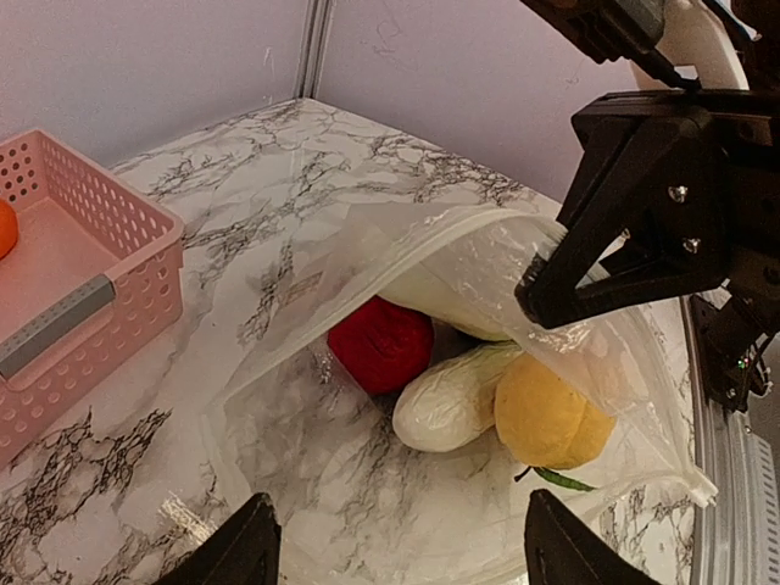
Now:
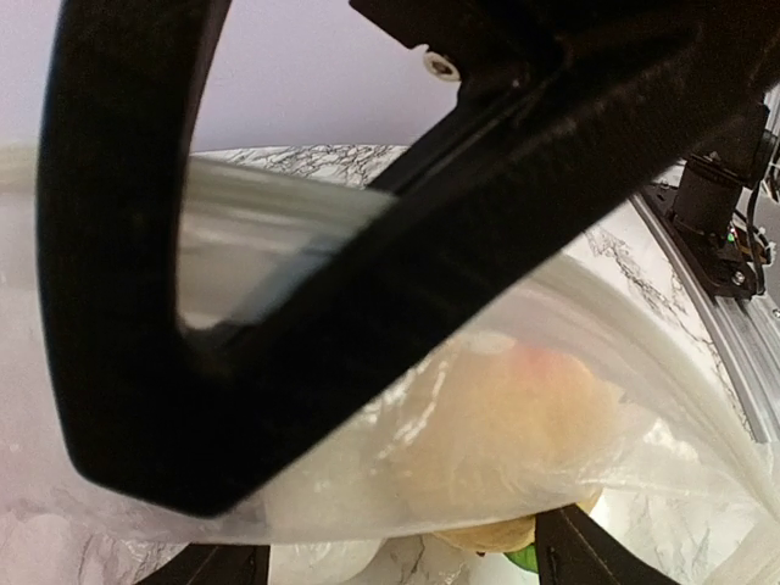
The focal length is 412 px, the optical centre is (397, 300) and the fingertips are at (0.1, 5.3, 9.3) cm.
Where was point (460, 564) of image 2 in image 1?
[506, 476]
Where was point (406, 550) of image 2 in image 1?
[479, 458]
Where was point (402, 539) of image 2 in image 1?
[479, 450]
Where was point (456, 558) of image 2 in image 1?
[505, 472]
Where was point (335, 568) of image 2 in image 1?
[440, 437]
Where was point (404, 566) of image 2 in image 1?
[476, 465]
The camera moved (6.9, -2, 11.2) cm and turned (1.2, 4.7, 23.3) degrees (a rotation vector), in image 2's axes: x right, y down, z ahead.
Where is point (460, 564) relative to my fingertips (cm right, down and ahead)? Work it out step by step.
In image 1: (506, 476)
Lens distortion: too large to triangulate
Depth ≈ 14.3 cm
Right of the camera ≈ 2.5 cm
Down from the camera ≈ 10.8 cm
Offset = (right, down, depth) − fingertips = (2.5, 10.8, 14.3) − (0.1, 5.3, 9.3) = (2.4, 5.5, 5.0) cm
If I closed now, would that point be between the fingertips? no
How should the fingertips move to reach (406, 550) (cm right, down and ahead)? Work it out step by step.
In image 1: (479, 458)
Lens distortion: too large to triangulate
Depth ≈ 15.0 cm
Right of the camera ≈ 0.4 cm
Down from the camera ≈ 10.4 cm
Offset = (right, down, depth) − fingertips = (0.4, 10.4, 15.0) − (0.1, 5.3, 9.3) = (0.3, 5.1, 5.7) cm
If I closed now, would that point be between the fingertips? no
